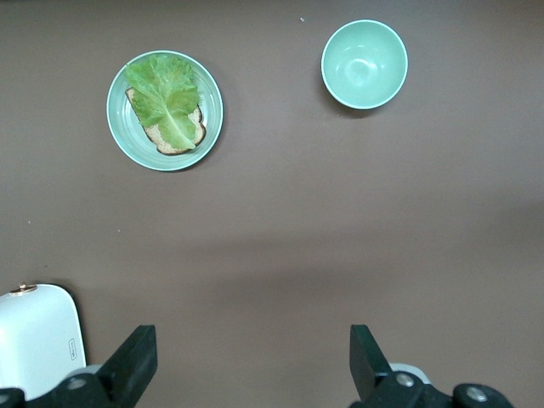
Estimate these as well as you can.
Input: The mint-green bowl @ (363, 65) is how far from the camera? Round it. Spell it out. (Use none if it's out of view.)
Output: Fifty-five centimetres.
Input: What's the z-distance of the spot at pixel (195, 257) from the camera? Round it. Spell it out.
Output: Sixty-one centimetres.
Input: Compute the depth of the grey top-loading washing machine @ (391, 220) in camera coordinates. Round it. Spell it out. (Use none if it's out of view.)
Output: none
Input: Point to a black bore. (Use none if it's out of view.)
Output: none
Input: Compute the depth of the lettuce plate @ (165, 110) in camera coordinates. Round it. Spell it out. (Use none if it's out of view.)
Output: Fifty-four centimetres.
